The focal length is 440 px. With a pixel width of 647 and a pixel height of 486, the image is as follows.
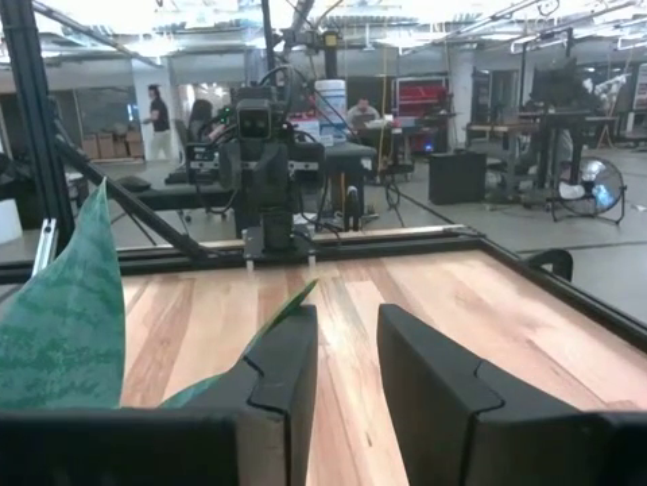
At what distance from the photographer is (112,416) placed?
35 millimetres

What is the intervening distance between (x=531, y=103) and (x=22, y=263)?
4957mm

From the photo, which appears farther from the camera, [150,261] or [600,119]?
[600,119]

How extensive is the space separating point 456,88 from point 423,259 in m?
4.67

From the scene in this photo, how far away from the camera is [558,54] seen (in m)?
4.84

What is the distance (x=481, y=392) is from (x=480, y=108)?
17.289 feet

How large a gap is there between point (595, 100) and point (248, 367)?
17.975 feet

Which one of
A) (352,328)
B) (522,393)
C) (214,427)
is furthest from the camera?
(352,328)

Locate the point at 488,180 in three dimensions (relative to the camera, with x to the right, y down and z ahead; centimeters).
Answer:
(181.6, -69.1, 489.4)

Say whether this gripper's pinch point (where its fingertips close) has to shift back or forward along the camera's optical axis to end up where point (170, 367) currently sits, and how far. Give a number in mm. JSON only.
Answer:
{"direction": "forward", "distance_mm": 349}

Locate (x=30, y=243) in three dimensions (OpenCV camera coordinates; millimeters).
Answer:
(-2768, 6, 3986)

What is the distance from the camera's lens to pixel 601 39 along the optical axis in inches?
188.11

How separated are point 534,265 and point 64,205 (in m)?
0.75

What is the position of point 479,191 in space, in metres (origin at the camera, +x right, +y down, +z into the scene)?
(1.688, -0.564, 4.824)

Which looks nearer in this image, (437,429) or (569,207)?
(437,429)

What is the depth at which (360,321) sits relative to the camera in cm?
54.9

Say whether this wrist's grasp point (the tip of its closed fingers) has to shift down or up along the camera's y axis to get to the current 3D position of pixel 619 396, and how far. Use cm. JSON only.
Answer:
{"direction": "down", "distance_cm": 11.7}

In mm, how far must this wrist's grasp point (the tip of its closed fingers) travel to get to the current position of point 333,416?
300

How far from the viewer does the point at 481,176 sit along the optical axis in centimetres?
477.8

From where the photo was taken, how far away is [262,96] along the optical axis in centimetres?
62.6

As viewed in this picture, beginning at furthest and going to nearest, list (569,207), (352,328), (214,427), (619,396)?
(569,207) → (352,328) → (619,396) → (214,427)

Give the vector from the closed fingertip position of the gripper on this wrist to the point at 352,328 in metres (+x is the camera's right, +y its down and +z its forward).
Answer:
(0.029, 0.085, 0.425)

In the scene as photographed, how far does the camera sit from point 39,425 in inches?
1.35

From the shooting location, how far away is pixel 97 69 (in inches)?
170.99

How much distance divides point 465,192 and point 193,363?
15.476 feet

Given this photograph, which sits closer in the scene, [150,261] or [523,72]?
[150,261]

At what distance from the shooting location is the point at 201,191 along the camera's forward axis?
3.992 ft
